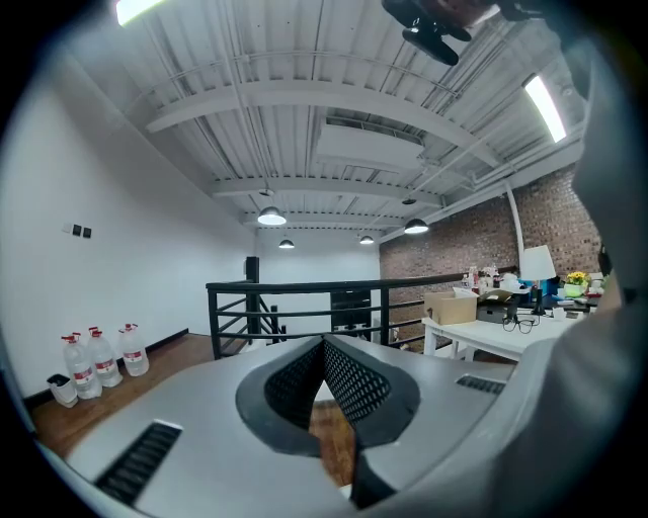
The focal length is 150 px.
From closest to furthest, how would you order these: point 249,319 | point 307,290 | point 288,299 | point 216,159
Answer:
point 307,290
point 249,319
point 216,159
point 288,299

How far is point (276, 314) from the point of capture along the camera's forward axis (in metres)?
1.111

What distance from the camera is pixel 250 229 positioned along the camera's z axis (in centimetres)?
504.2

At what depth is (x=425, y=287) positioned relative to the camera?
429.9 centimetres

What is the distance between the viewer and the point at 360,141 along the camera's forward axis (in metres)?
1.657

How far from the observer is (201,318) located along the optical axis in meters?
2.375

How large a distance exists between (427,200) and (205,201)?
5083 mm

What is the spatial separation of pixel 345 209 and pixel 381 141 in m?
3.061

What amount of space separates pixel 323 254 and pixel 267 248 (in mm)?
2239

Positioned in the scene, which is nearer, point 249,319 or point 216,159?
point 249,319

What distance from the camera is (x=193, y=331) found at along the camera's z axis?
208.9 cm

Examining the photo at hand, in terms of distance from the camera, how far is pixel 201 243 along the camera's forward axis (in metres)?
2.494

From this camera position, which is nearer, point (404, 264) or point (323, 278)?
point (404, 264)

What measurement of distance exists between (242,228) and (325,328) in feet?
15.974

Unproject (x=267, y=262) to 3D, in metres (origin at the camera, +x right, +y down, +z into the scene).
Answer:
(-2.161, 0.220, 5.760)

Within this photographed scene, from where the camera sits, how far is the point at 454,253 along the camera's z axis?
325.2 centimetres

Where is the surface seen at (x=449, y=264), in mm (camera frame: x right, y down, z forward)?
(3367, 206, 3409)
